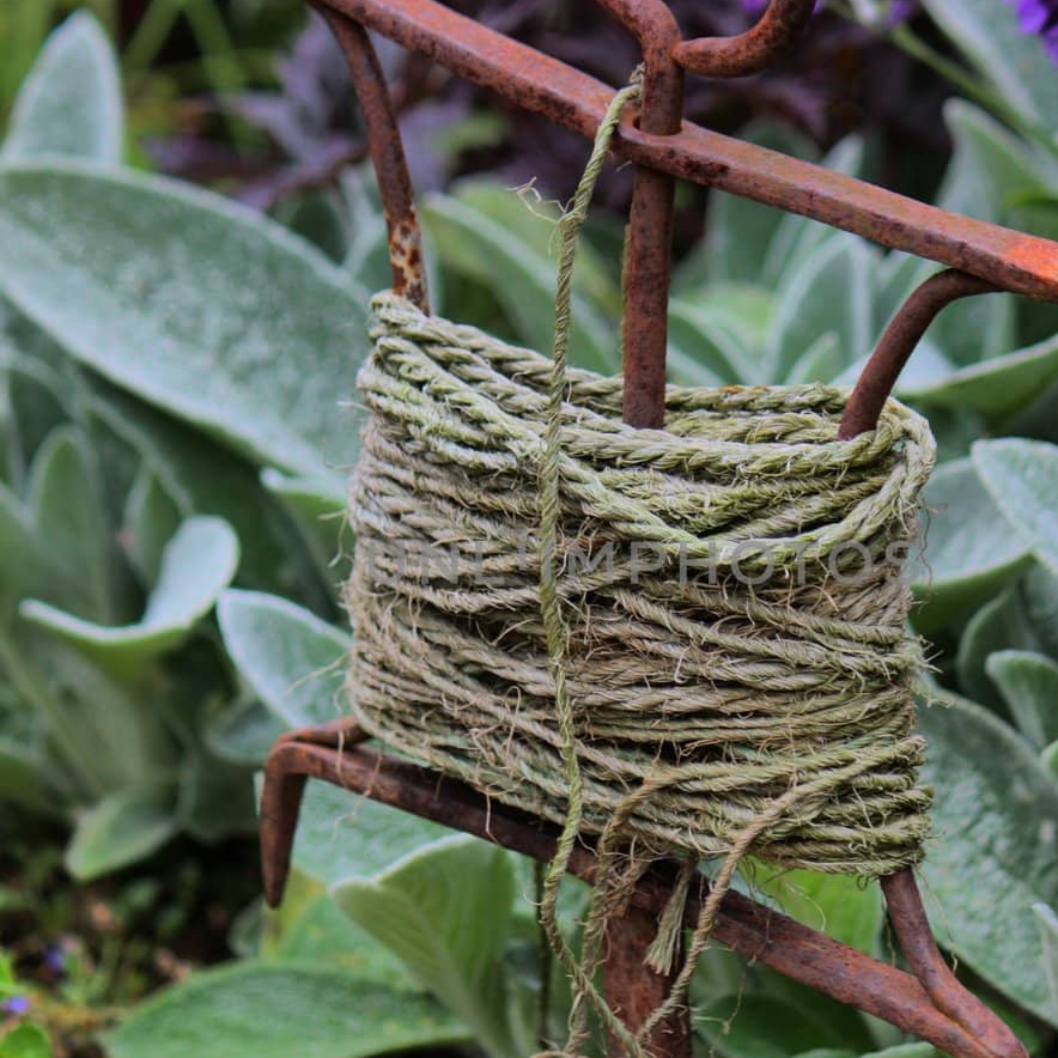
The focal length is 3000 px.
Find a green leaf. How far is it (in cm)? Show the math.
Position in the image: (267, 1025)
Edge pixels: (105, 1044), (447, 1016)
Size in pixels = √((447 − 105)² + (1044 − 1016)²) = 343 px
Physical size ≈ 9.3 cm
Distance = focal length × physical size ÷ size in pixels = 3000 × 9.3 ÷ 343 = 81.3 cm
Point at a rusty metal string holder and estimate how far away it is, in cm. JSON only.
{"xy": [640, 360], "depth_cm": 59.9}
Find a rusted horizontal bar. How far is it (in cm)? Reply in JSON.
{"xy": [676, 150], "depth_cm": 57.9}
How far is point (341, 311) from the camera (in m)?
0.904
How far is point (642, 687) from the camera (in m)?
0.592
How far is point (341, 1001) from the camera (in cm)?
82.1
